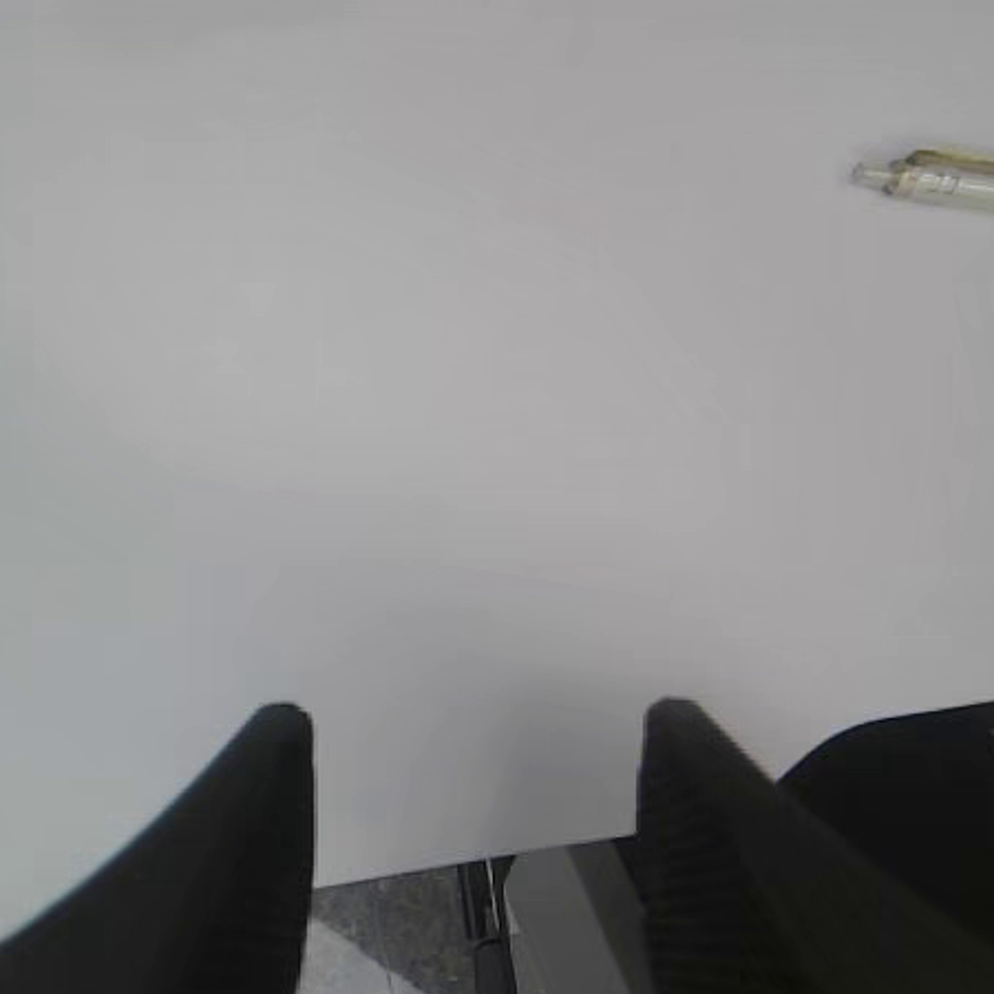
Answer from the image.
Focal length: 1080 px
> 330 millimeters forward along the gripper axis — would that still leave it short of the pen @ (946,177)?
no
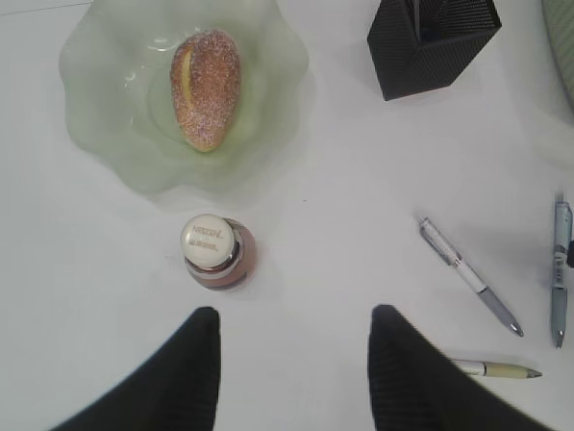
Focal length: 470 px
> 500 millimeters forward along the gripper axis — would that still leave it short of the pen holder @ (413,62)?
no
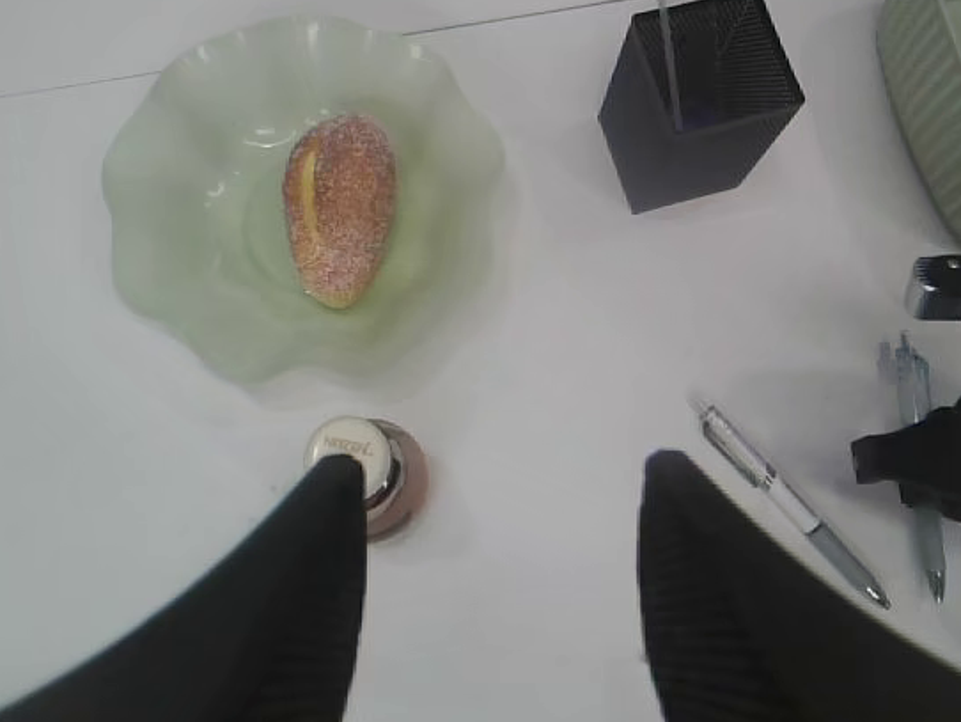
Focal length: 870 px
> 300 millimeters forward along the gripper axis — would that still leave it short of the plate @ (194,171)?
yes
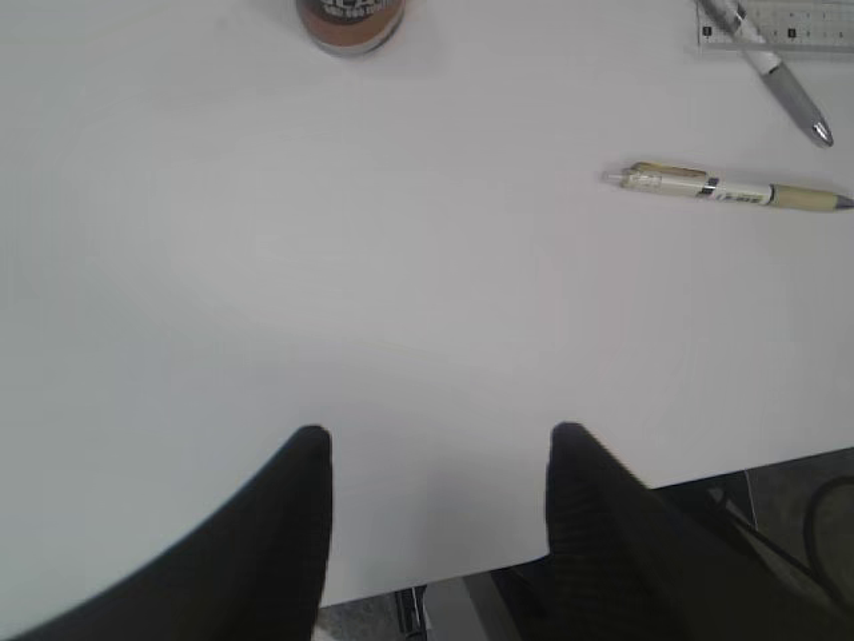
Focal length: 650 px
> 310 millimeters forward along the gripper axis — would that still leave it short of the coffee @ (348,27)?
no
